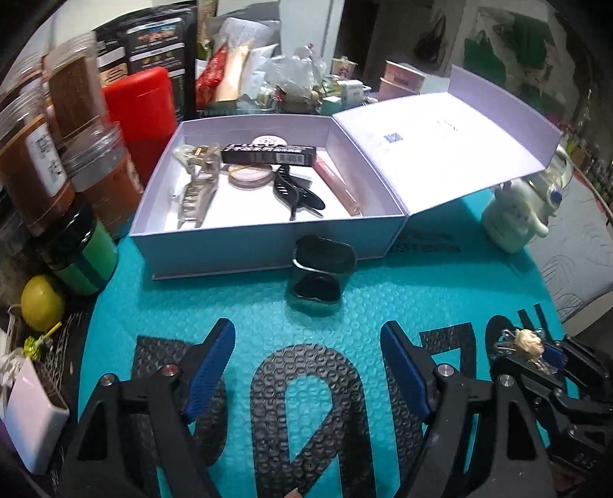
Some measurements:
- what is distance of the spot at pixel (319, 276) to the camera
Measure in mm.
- Somewhere near 166 millimetres.
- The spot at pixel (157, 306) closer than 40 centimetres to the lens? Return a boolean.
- true
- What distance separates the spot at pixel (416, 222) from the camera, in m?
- The camera is 0.273 metres from the spot at pixel (416, 222).
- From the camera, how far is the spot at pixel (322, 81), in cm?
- Close to 40.9 centimetres.
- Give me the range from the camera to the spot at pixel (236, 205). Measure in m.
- 0.243 metres from the camera.
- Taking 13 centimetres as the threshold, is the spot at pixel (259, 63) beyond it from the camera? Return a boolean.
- true
